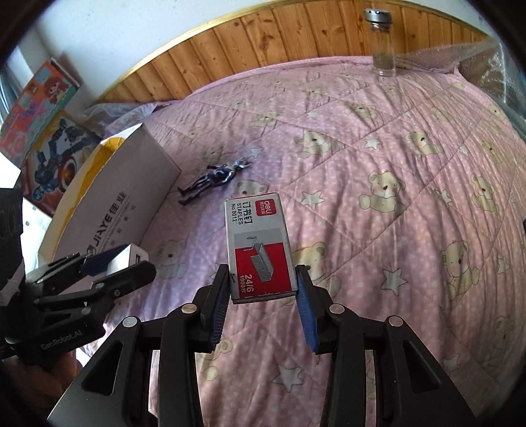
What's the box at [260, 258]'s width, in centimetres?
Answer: That'd be about 3.6 centimetres.
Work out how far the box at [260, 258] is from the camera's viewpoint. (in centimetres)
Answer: 11.2 centimetres.
